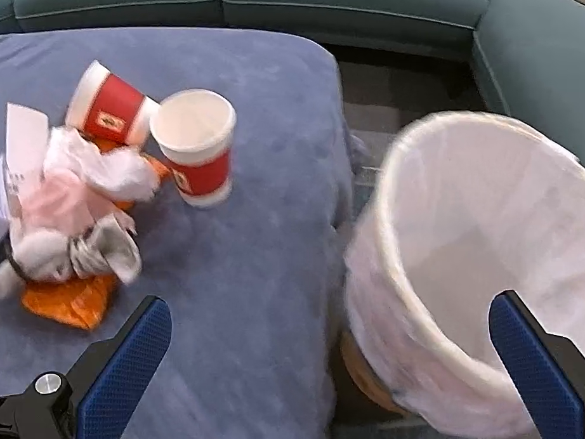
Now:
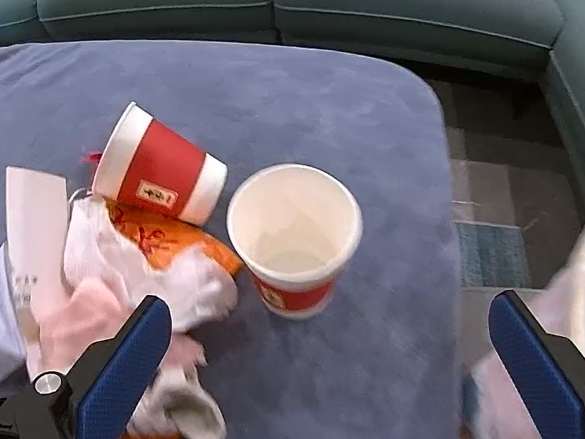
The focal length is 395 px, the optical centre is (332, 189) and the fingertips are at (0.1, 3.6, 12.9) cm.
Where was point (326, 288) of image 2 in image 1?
[219, 173]
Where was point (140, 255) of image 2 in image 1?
[96, 153]
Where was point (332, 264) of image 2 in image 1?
[213, 140]
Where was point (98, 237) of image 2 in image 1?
[69, 146]
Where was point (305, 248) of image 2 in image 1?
[200, 139]
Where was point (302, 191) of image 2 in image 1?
[204, 108]
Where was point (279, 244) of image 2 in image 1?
[185, 140]
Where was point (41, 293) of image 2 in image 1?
[25, 185]
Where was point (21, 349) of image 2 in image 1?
[8, 217]
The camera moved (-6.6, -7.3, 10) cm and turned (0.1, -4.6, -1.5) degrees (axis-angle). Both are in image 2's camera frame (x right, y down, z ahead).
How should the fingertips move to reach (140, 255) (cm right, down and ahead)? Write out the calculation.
In image 1: (96, 153)
Lens distortion: too large to triangulate
Depth ≈ 18.8 cm
Right of the camera ≈ -10.1 cm
Down from the camera ≈ 3.5 cm
Offset = (right, down, depth) - fingertips = (-10.1, 3.5, 18.8) - (0.1, 3.6, 12.9) = (-10.2, -0.1, 5.9) cm
Would the fingertips close on that exact spot? no
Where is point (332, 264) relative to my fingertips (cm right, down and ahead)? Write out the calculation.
In image 1: (213, 140)
Lens distortion: small
Corrected for the turn = (213, 140) rotated by (-0.1, 4.6, 1.5) degrees = (248, 139)
Disparity in y = 139 - 264 = -125 px
Pixels from centre = 139 - 189 = -50 px
Depth = (focal length * move down - pixels from centre * move ahead) / disparity = (395 * (-7.3) - (-50) * 10) / (-125) = (-2883.5 - (-500)) / (-125) = -2383.5 / (-125) = 19.1 cm
Right of the camera = (x - centre x) * depth / focal length = (332 - 332) * 19.1 / 395 = 0.0 cm
Down from the camera = (y - centre y) * depth / focal length = (264 - 189) * 19.1 / 395 = 3.6 cm
Offset = (right, down, depth) - fingertips = (0.0, 3.6, 19.1) - (0.1, 3.6, 12.9) = (-0.1, 0.0, 6.2) cm
Would the fingertips close on that exact spot? no
